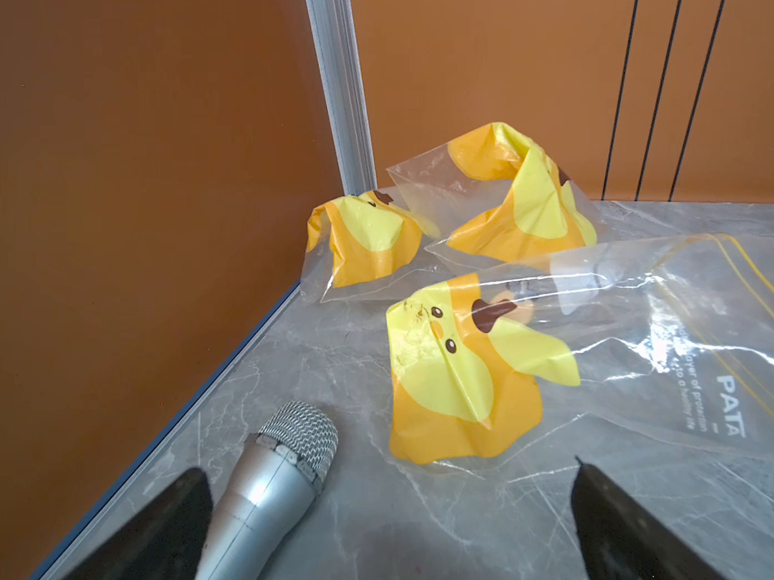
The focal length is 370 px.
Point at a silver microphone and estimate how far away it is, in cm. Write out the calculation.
Pixel: (276, 477)
Opposite edges: (222, 496), (291, 529)
Size in pixels = sqrt((291 - 222)**2 + (529 - 496)**2) = 76 px
True size ~ 3.6 cm
Depth = focal length * true size / size in pixels = 370 * 3.6 / 76 = 17.5 cm
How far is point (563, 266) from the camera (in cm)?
19.7
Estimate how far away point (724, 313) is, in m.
0.15
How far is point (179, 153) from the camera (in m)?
0.31
